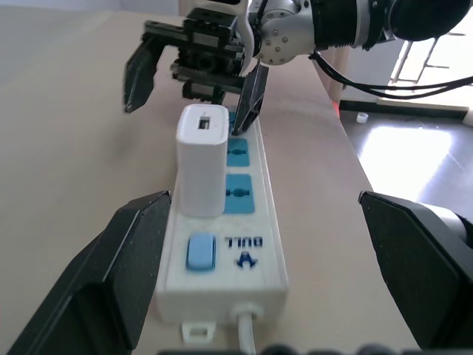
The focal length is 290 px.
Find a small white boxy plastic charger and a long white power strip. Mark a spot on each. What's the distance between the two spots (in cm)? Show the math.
Small white boxy plastic charger: at (202, 159), depth: about 13.3 cm
Long white power strip: at (234, 245), depth: about 14.2 cm
Gap in the image plane: about 4.4 cm
Depth gap = 14.2 - 13.3 = 0.9 cm
Total distance = sqrt(gap in the image plane^2 + depth gap^2) = sqrt(4.4^2 + 0.9^2) = 4.5 cm
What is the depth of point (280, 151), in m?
0.267
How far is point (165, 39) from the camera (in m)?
0.218
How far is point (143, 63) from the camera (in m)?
0.209
